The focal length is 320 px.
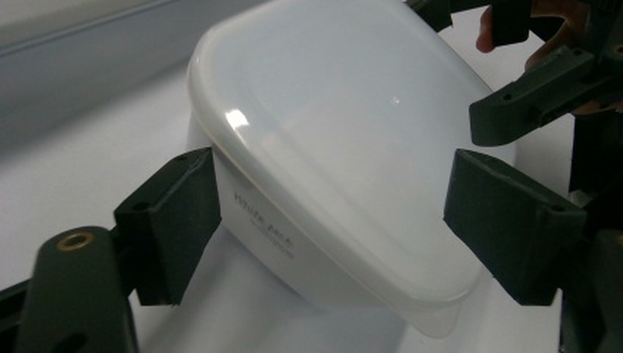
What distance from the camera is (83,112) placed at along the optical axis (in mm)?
136

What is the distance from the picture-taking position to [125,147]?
0.14 metres

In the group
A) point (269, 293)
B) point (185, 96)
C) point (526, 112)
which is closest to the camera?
point (526, 112)

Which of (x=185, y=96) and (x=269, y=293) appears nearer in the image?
(x=269, y=293)

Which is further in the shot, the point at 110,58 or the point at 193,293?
the point at 110,58

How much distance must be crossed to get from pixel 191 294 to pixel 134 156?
63 millimetres

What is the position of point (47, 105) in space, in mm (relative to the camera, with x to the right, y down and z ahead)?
(-109, -29, 131)

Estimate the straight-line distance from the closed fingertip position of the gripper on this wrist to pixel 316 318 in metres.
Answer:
0.06

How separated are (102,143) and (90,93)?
0.088ft

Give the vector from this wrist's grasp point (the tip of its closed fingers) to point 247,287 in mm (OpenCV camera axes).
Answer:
(-36, 38, 16)

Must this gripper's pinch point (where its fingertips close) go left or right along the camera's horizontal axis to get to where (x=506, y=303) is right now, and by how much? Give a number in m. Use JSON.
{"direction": "right", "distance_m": 0.101}

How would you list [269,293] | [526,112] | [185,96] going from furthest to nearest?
[185,96]
[269,293]
[526,112]

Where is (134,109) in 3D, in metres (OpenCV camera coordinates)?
(-0.081, -0.031, 0.146)

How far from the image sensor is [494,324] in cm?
16.9

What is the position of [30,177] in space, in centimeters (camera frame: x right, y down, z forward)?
(-10.4, 0.1, 11.7)

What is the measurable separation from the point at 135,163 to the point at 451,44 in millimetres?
297

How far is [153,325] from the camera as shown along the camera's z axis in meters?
0.11

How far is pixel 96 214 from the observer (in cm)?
12.0

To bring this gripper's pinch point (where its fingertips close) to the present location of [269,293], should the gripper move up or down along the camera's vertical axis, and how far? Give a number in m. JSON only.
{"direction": "down", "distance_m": 0.042}

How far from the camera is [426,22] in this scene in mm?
177

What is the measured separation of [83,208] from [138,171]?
0.080 ft

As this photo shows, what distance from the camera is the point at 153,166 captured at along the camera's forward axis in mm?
137

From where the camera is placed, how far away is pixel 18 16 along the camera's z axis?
0.13 metres

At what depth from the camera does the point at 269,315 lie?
0.415 feet

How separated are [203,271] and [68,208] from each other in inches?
2.15

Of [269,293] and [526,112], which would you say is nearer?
[526,112]

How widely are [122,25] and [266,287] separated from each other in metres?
0.15
